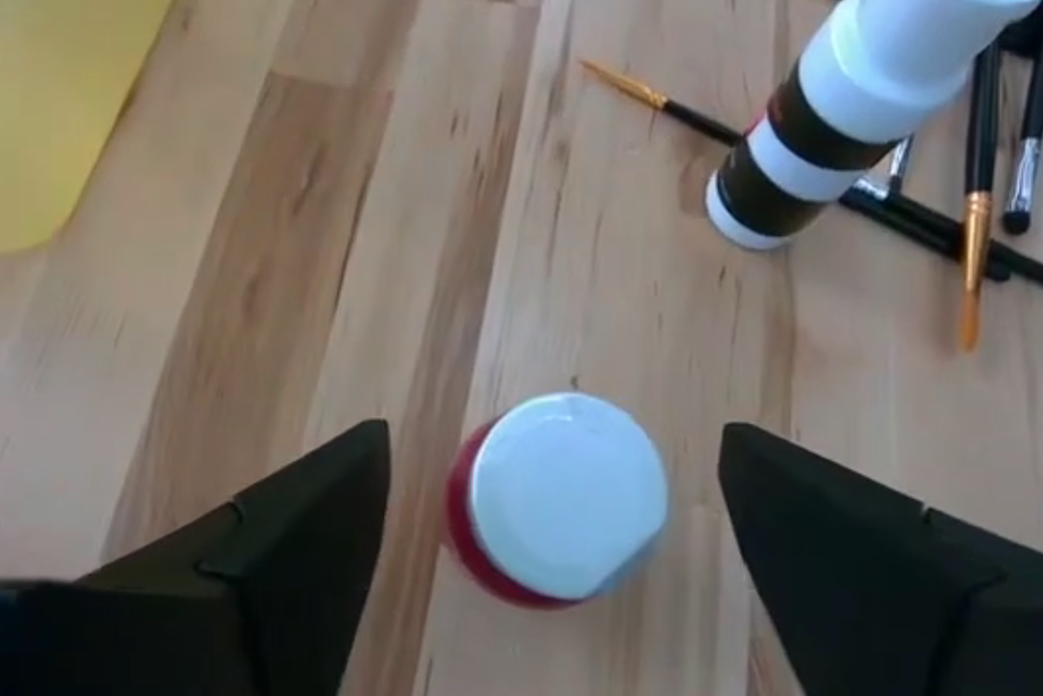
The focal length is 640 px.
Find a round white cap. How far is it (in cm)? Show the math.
Pixel: (568, 482)
Endpoints: (494, 563), (635, 422)
Size in pixels = √((635 - 494)² + (563 - 422)²) = 199 px
Real size ≈ 2.7 cm
Distance = focal length · real size / size in pixels = 640 · 2.7 / 199 = 8.7 cm
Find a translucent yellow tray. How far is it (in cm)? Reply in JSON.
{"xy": [0, 68], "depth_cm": 15.2}
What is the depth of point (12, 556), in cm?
16.5
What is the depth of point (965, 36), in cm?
12.4
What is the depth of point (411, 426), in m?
0.18
